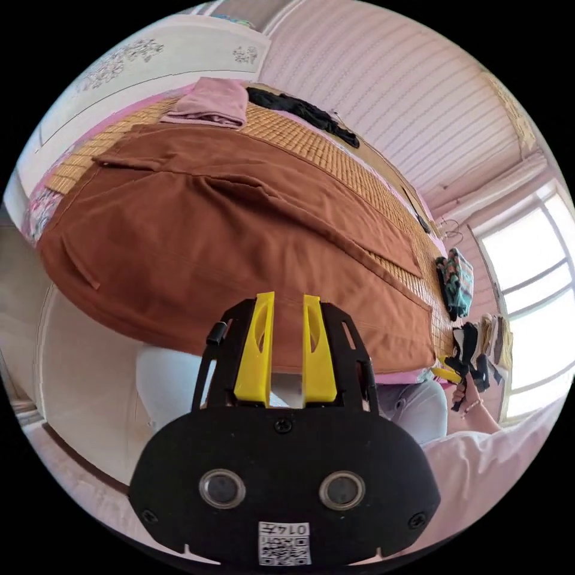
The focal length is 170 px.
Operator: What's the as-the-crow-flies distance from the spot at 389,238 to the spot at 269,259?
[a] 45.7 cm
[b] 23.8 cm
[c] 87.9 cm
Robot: [a]
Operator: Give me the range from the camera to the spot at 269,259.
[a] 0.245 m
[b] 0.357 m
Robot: [a]
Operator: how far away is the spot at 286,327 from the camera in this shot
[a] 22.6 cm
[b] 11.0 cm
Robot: [a]
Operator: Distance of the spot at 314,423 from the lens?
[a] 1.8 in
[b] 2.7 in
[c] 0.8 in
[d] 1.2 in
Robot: [a]
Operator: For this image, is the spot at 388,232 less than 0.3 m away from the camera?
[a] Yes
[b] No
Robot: [b]
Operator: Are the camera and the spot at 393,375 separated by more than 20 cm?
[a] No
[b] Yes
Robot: [b]
